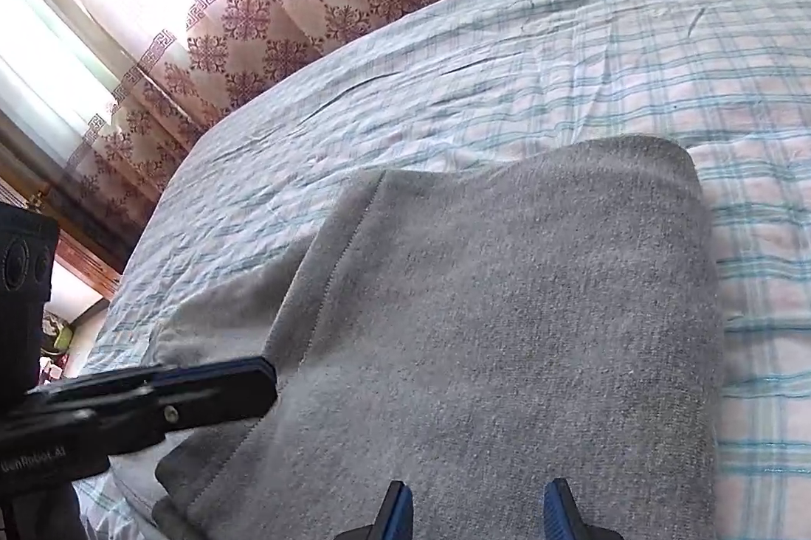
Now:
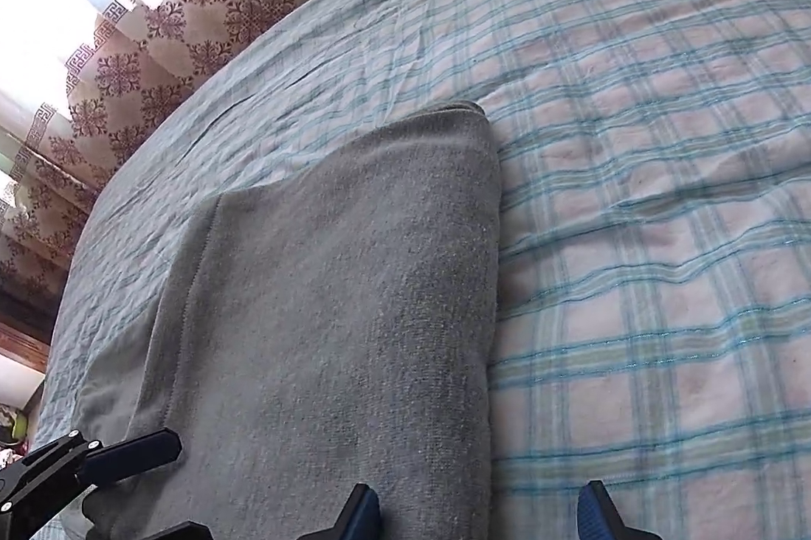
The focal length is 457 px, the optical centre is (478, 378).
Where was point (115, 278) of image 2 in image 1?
[213, 223]
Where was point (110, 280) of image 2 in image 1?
[206, 224]
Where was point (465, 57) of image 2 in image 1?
[663, 99]
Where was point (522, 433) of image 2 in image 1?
[739, 520]
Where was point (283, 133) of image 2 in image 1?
[440, 121]
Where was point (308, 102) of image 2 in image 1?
[471, 95]
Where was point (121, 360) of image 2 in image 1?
[217, 314]
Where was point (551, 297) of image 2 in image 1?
[764, 387]
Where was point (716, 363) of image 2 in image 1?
out of view
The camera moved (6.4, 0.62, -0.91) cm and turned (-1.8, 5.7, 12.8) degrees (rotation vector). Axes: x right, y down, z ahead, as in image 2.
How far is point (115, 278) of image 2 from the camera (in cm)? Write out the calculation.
In image 1: (213, 223)
Lens distortion: too large to triangulate
Depth: about 48.2 cm
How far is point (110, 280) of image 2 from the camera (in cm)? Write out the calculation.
In image 1: (206, 224)
Lens distortion: too large to triangulate
Depth: about 49.2 cm
